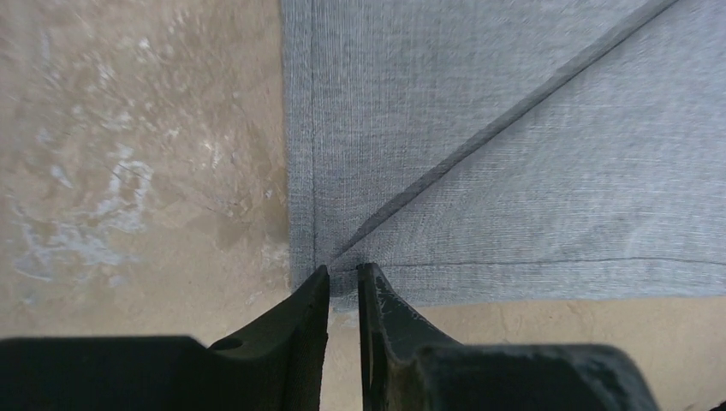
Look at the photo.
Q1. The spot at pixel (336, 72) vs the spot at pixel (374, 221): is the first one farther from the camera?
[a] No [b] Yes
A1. [a] No

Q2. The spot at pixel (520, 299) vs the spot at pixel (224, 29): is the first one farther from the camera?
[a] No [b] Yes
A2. [b] Yes

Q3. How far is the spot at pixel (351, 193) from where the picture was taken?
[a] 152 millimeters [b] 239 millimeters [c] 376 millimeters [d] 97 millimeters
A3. [a] 152 millimeters

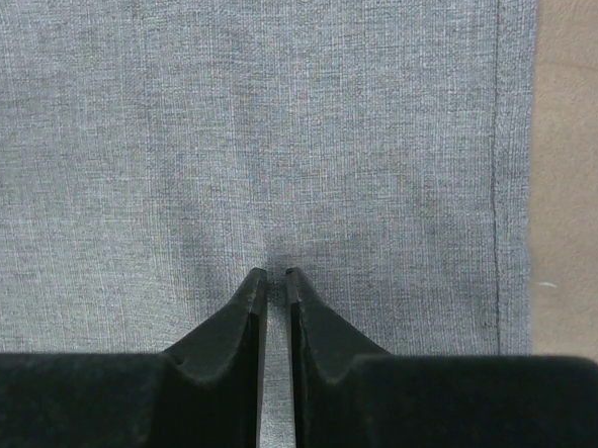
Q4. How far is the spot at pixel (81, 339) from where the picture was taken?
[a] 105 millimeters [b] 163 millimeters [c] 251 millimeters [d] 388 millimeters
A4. [b] 163 millimeters

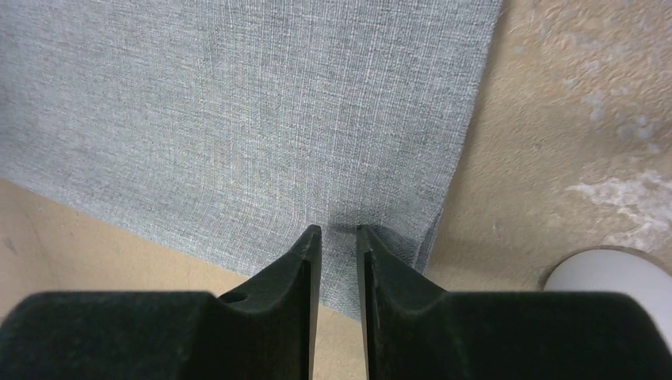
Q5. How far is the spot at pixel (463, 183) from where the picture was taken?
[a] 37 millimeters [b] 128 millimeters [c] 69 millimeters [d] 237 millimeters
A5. [b] 128 millimeters

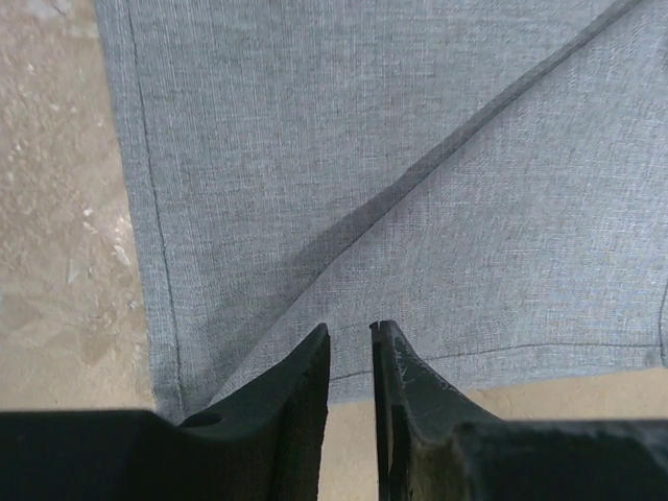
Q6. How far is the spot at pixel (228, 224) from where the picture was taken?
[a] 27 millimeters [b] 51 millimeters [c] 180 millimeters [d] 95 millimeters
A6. [c] 180 millimeters

